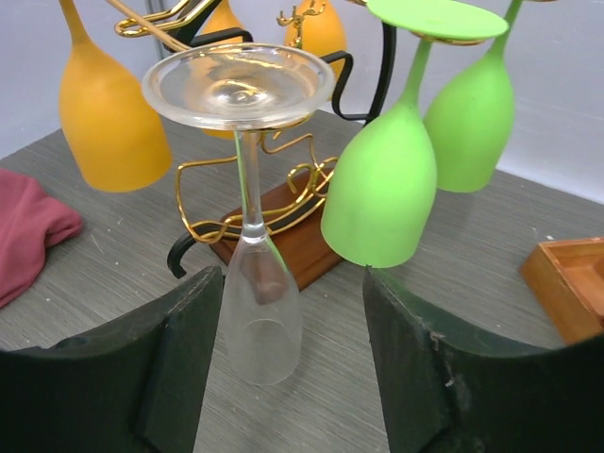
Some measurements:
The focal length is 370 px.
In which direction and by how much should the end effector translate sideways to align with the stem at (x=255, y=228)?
Around 19 millimetres left.

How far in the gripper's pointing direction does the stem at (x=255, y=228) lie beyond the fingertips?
Something like 38 millimetres.

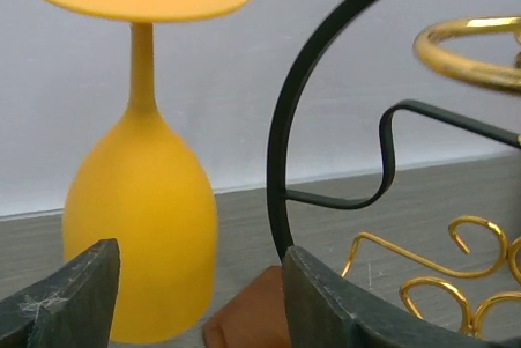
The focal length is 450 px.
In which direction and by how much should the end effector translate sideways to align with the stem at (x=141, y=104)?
Around 24 millimetres left.

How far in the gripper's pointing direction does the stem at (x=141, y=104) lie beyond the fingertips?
Something like 60 millimetres.

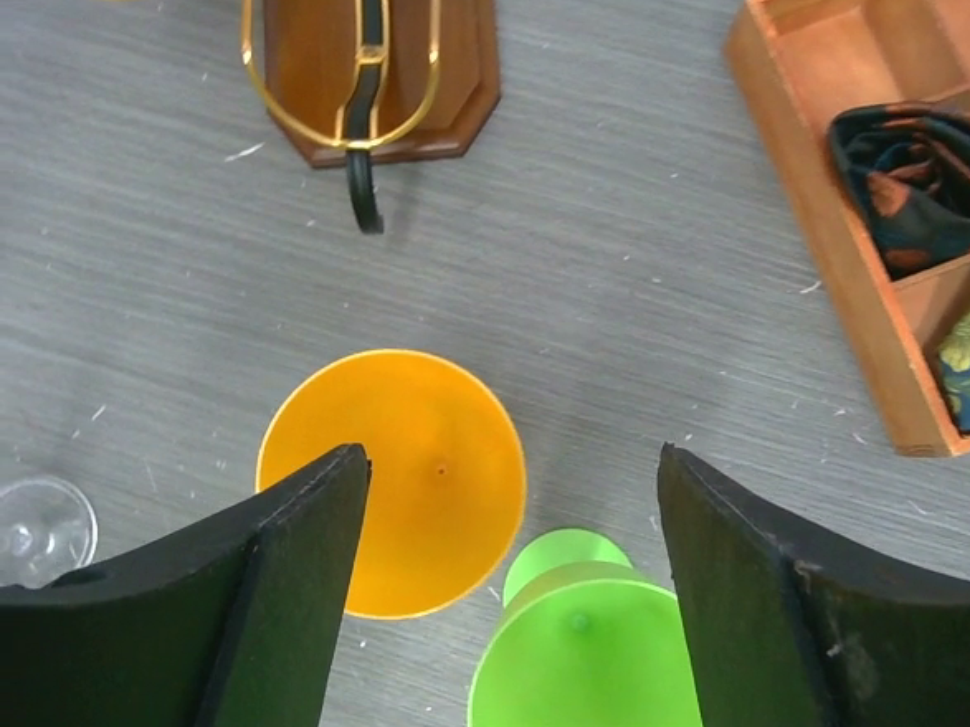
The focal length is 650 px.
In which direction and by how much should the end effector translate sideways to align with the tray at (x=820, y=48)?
Around 180 millimetres right.

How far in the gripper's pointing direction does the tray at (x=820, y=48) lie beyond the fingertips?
Something like 315 millimetres.

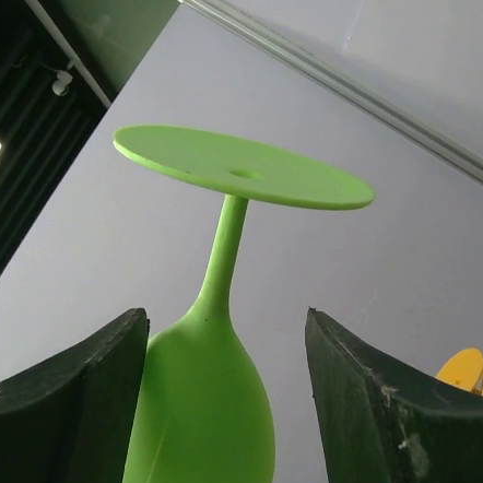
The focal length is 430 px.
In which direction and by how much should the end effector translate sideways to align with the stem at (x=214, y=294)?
Around 4 millimetres left.

